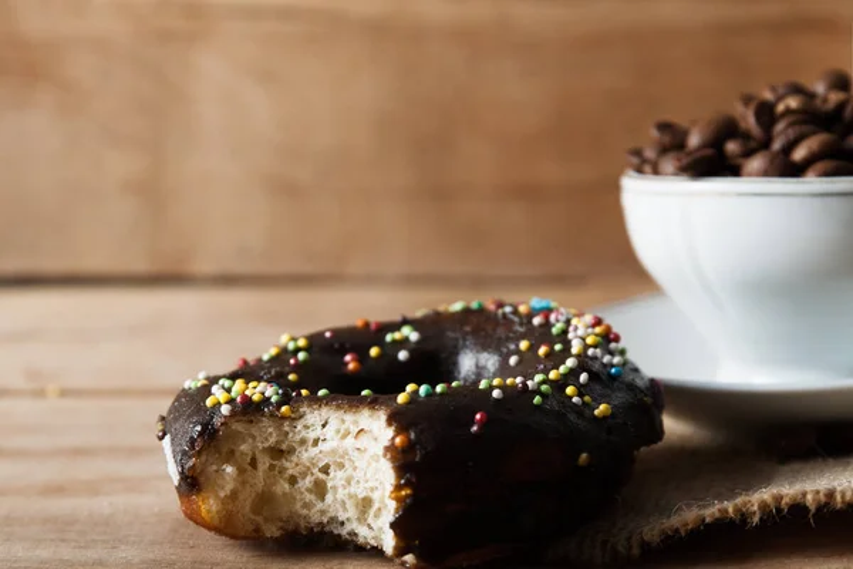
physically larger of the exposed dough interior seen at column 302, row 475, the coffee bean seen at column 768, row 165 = The exposed dough interior.
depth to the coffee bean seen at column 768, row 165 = 34.7cm.
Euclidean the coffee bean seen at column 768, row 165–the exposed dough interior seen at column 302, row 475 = 11.9cm.
